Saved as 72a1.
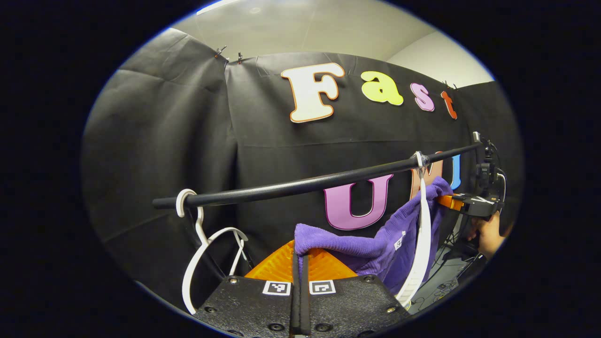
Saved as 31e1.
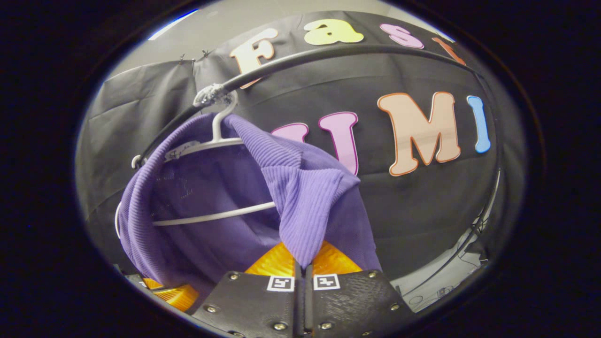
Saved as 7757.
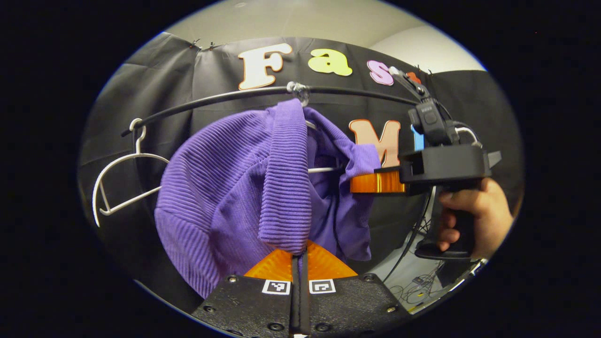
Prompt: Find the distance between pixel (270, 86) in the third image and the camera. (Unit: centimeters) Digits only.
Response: 53.1

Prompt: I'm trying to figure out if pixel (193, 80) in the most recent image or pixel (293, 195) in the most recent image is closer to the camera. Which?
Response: pixel (293, 195) in the most recent image

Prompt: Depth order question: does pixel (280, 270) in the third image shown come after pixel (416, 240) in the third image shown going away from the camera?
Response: no

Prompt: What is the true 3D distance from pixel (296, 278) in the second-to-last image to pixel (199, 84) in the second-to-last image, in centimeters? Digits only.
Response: 80.1

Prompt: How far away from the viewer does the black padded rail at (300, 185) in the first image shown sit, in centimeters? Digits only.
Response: 15.4

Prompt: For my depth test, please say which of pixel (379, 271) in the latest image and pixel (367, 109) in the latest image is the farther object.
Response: pixel (379, 271) in the latest image

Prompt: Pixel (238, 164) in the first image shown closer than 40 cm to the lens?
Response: no

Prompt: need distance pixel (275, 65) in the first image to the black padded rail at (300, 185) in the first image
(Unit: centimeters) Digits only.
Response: 69.7

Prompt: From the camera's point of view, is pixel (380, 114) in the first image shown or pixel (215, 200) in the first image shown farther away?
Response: pixel (380, 114) in the first image shown

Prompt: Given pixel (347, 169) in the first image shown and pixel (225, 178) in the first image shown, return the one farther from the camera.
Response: pixel (347, 169) in the first image shown

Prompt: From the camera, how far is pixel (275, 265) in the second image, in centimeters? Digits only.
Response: 8.1

